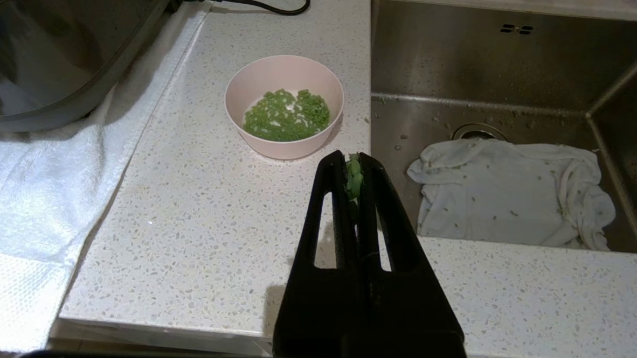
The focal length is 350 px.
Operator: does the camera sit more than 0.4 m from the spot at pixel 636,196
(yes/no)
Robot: Yes.
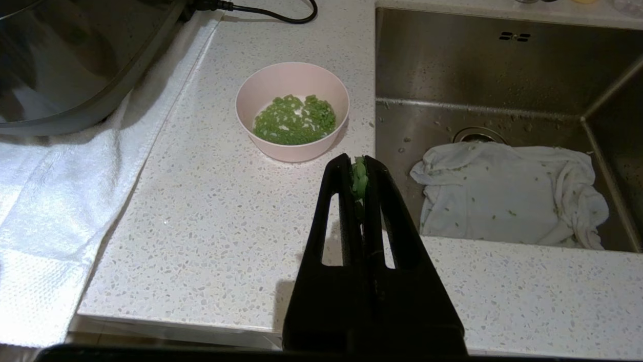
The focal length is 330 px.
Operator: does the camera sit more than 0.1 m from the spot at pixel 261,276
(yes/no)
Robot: Yes.
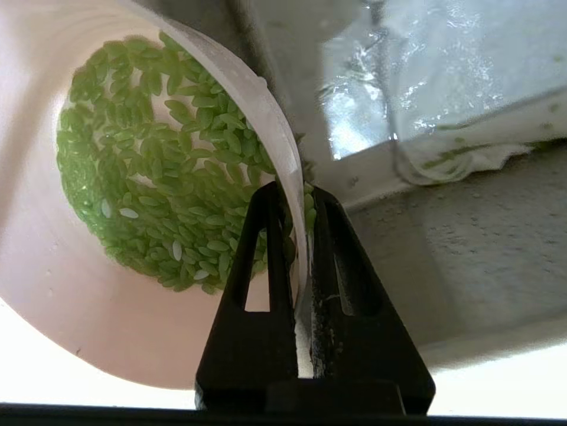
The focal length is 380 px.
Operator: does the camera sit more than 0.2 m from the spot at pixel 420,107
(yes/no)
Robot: Yes.
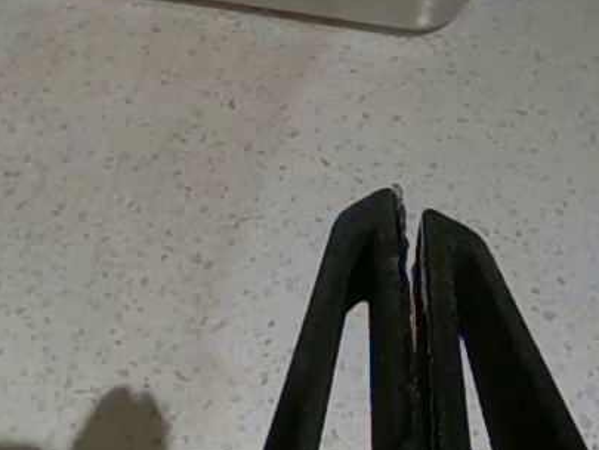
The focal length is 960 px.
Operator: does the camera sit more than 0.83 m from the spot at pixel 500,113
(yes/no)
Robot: No.
